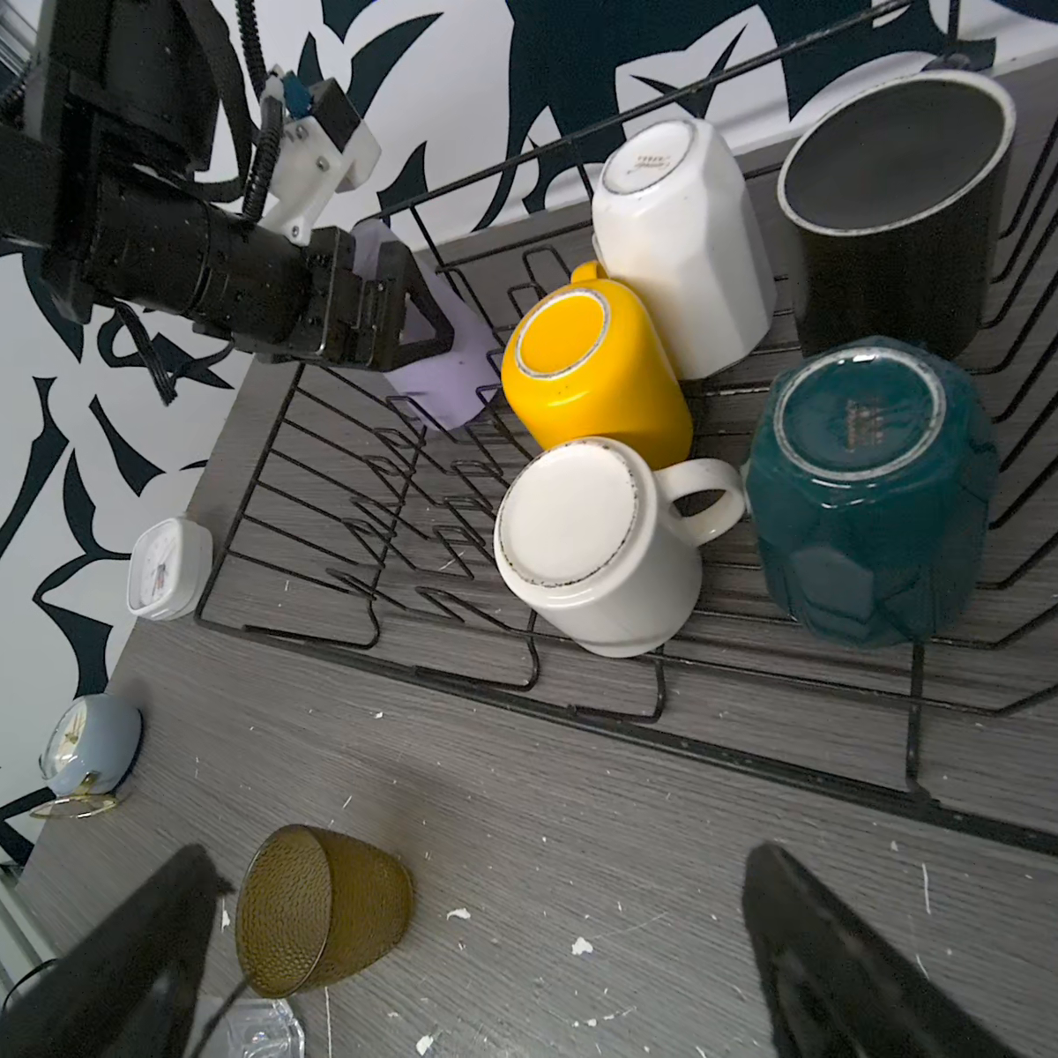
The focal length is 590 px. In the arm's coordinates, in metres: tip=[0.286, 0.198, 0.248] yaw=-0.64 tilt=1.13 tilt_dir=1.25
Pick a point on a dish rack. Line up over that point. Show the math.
Dish rack: pixel (399, 585)
Going straight down, the gripper lands at: (776, 908)
Offset right in the picture ≈ -0.220 m
Offset up in the picture ≈ 0.210 m
Picture right, in the arm's axes = (cos(yaw), sin(yaw)) = (cos(-0.64), sin(-0.64)) = (0.802, -0.597)
Picture up, in the arm's axes = (-sin(yaw), cos(yaw)) = (0.597, 0.802)
Move = offset right * picture right + offset up * picture up = -0.220 * (0.802, -0.597) + 0.210 * (0.597, 0.802) = (-0.051, 0.300) m
Goal = tip + move = (0.286, 0.198) + (-0.051, 0.300) = (0.235, 0.498) m
Distance to move = sqrt((-0.051)^2 + 0.300^2) = 0.304 m
Lined up to begin with (within 0.02 m)? 0.304 >= 0.02, so no
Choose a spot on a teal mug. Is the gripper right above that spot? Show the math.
Teal mug: pixel (875, 438)
Going straight down, the gripper lands at: (776, 908)
Offset right in the picture ≈ 0.086 m
Offset up in the picture ≈ 0.114 m
Picture right, in the arm's axes = (cos(yaw), sin(yaw)) = (cos(-0.64), sin(-0.64)) = (0.802, -0.597)
Picture up, in the arm's axes = (-sin(yaw), cos(yaw)) = (0.597, 0.802)
Move = offset right * picture right + offset up * picture up = 0.086 * (0.802, -0.597) + 0.114 * (0.597, 0.802) = (0.137, 0.040) m
Goal = tip + move = (0.286, 0.198) + (0.137, 0.040) = (0.423, 0.238) m
Distance to move = sqrt(0.137^2 + 0.040^2) = 0.143 m
Lined up (within 0.02 m)? 0.143 >= 0.02, so no
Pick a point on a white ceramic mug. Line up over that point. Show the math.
White ceramic mug: pixel (599, 560)
Going straight down, the gripper lands at: (776, 908)
Offset right in the picture ≈ -0.018 m
Offset up in the picture ≈ 0.118 m
Picture right, in the arm's axes = (cos(yaw), sin(yaw)) = (cos(-0.64), sin(-0.64)) = (0.802, -0.597)
Picture up, in the arm's axes = (-sin(yaw), cos(yaw)) = (0.597, 0.802)
Move = offset right * picture right + offset up * picture up = -0.018 * (0.802, -0.597) + 0.118 * (0.597, 0.802) = (0.056, 0.105) m
Goal = tip + move = (0.286, 0.198) + (0.056, 0.105) = (0.342, 0.303) m
Distance to move = sqrt(0.056^2 + 0.105^2) = 0.119 m
Lined up to begin with (within 0.02 m)? 0.119 >= 0.02, so no
